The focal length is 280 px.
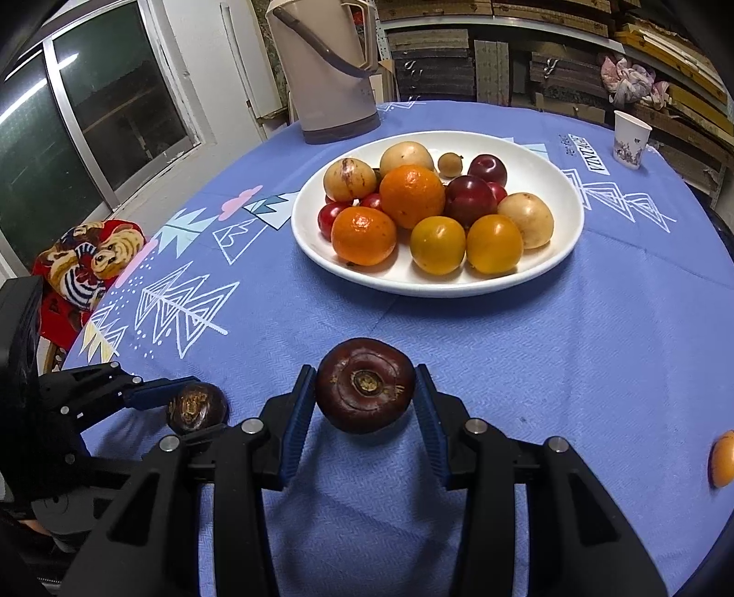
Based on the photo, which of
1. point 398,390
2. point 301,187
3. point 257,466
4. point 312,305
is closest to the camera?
point 257,466

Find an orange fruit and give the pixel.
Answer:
[722,460]

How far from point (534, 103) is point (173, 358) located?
1.525 meters

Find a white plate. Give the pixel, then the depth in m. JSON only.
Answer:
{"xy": [303, 239], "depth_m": 0.205}

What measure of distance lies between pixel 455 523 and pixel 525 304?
5.50 inches

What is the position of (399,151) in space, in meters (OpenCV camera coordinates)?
(0.026, -0.117, 0.204)

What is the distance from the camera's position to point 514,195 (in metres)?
0.173

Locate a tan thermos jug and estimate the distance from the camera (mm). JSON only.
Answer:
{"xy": [326, 68], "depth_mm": 353}

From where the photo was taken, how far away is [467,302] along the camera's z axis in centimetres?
18.0

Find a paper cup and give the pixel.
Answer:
(630,142)

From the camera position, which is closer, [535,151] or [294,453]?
[294,453]

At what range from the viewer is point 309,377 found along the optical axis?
0.109 m

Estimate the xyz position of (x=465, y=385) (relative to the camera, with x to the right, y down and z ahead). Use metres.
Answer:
(0.055, 0.048, 0.145)

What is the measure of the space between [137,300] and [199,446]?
31.5 centimetres

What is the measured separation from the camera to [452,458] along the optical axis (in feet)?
0.221

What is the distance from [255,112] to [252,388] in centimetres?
162.8

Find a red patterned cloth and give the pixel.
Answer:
(86, 267)

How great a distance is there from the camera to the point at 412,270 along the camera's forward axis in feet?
0.653

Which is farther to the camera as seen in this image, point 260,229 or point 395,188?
point 260,229

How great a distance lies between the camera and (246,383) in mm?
172

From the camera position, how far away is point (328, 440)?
5.48 inches

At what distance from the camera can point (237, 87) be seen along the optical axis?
3.550 feet
